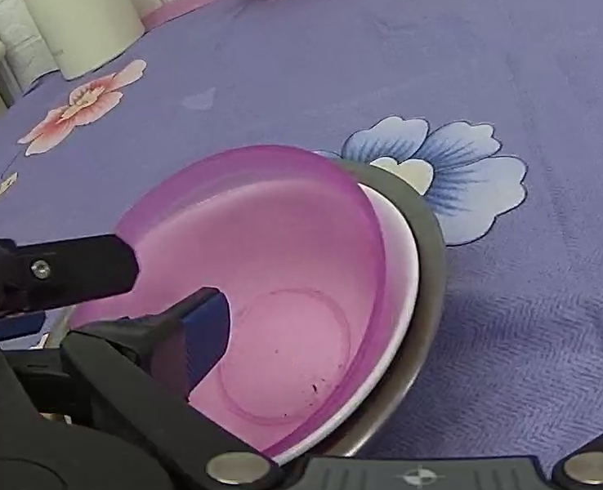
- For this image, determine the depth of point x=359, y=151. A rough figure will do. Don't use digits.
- Twelve inches.
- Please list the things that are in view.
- In view are a black gripper, a stack of nested bowls, a floral cloth, and a pale cylindrical object in the background.
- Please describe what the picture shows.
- A black robotic gripper is positioned at a stack of nested bowls, the innermost of which is translucent pink-purple, on a purple cloth with a floral pattern.
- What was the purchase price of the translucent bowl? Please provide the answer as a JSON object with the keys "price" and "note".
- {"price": null, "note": "The price cannot be determined from the photo."}
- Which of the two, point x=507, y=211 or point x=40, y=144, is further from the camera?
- Point x=40, y=144.
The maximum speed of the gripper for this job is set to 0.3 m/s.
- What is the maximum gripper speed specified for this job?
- 0.3 m/s
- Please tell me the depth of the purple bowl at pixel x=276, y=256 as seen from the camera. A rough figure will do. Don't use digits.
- Six inches.
